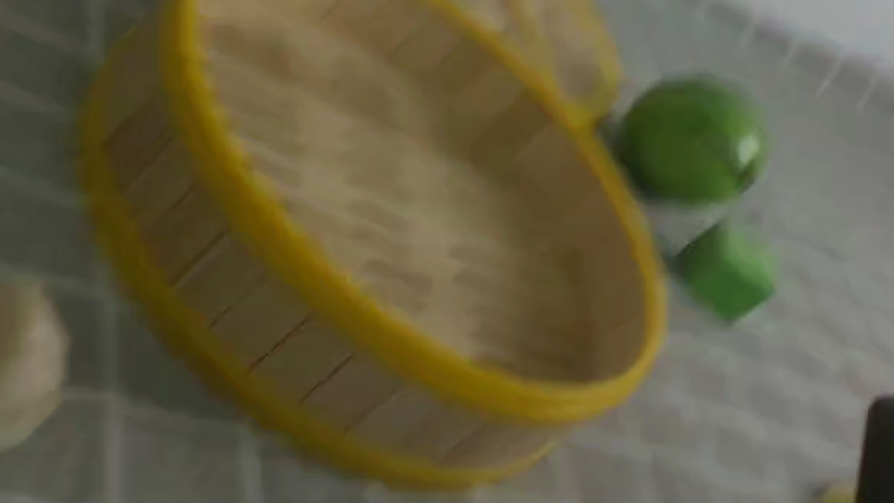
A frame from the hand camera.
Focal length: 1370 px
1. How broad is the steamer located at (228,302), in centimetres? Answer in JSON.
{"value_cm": 20.9}
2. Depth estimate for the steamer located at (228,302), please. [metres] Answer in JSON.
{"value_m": 0.431}
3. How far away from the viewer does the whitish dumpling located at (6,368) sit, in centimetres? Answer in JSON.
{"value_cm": 38.4}
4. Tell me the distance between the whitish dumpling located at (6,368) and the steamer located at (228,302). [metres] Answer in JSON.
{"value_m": 0.073}
